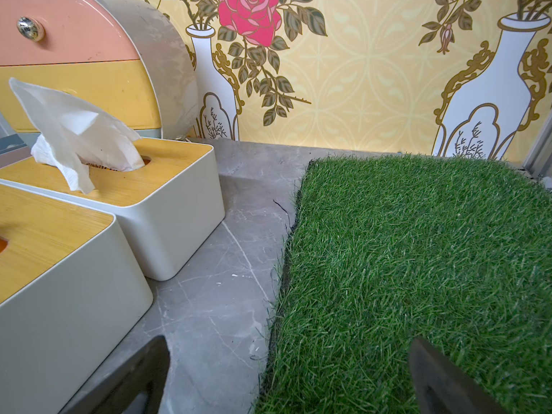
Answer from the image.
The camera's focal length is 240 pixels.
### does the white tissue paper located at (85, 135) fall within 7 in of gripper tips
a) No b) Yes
a

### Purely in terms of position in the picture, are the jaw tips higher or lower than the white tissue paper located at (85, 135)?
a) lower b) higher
a

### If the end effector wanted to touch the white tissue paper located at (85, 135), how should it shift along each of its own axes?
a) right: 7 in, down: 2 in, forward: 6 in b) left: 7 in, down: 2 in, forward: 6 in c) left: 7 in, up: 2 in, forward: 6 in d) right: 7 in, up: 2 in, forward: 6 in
c

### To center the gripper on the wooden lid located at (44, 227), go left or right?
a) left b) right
a

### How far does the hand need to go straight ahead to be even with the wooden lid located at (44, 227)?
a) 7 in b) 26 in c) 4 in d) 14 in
c

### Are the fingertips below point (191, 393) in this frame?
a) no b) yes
a

